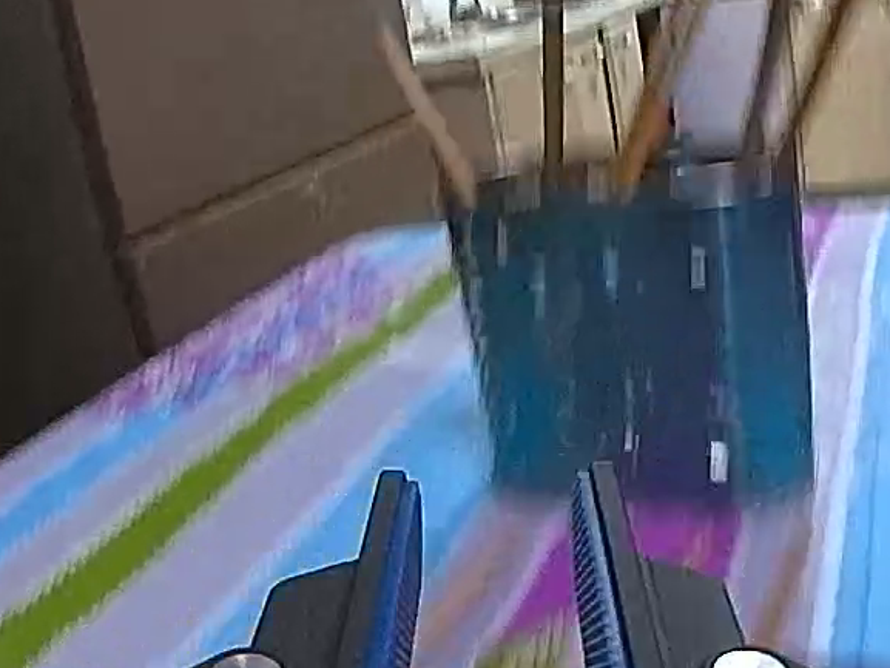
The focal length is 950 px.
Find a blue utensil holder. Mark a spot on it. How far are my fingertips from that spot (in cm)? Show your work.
Where the fingertips would meet: at (497, 507), depth ~ 12.9 cm
Blue utensil holder: at (645, 334), depth ~ 35.9 cm
Forward = object depth - fingertip depth = 35.9 - 12.9 = 23.0 cm
Right of the fingertips ~ 5.8 cm
Down from the fingertips ~ -0.3 cm
Straight-line distance = sqrt(forward**2 + right**2 + down**2) = sqrt(23.0**2 + 5.8**2 + (-0.3)**2) = 23.7 cm
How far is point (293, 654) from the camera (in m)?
0.082
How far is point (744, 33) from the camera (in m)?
2.899
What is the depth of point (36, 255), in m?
0.961
